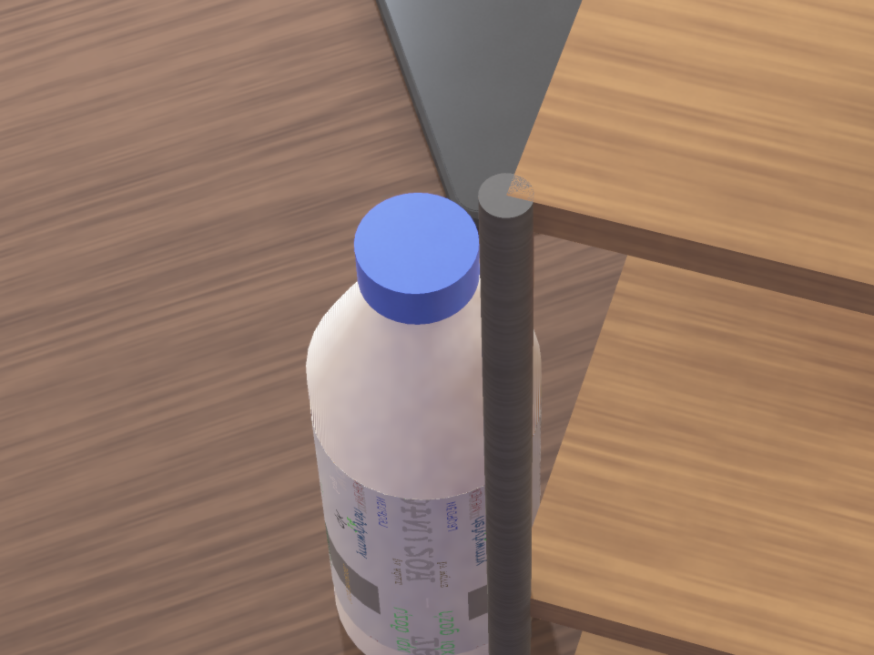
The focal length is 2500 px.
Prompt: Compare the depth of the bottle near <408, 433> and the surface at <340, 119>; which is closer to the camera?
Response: the bottle near <408, 433>

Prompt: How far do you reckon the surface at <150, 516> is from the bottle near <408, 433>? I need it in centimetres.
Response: ~16.3 cm

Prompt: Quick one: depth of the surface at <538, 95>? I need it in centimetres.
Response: ~83.9 cm

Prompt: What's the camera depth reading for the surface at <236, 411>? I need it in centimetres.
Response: ~78.1 cm

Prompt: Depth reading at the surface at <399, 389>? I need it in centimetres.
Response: ~61.7 cm

